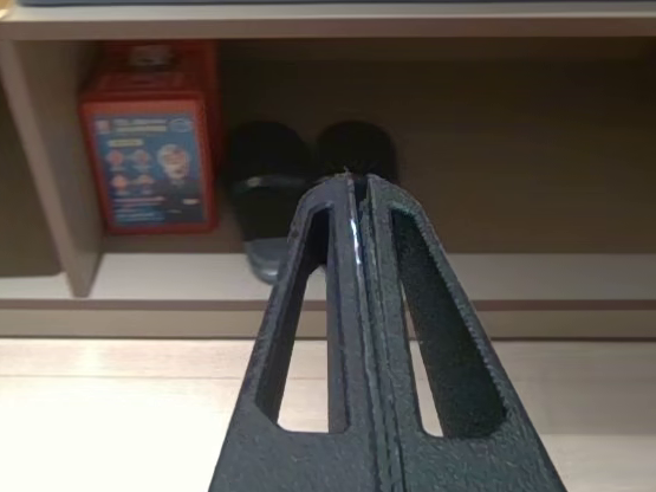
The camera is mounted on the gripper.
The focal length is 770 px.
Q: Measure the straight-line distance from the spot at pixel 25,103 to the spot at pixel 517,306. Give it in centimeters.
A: 57.0 cm
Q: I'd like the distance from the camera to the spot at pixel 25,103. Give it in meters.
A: 0.681 m
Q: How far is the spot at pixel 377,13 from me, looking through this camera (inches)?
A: 25.3 in
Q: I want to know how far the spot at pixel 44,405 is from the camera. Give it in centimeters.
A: 86.0 cm
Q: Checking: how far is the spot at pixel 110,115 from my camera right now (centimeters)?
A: 82.6 cm
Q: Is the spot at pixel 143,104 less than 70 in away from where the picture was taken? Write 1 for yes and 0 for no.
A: 1
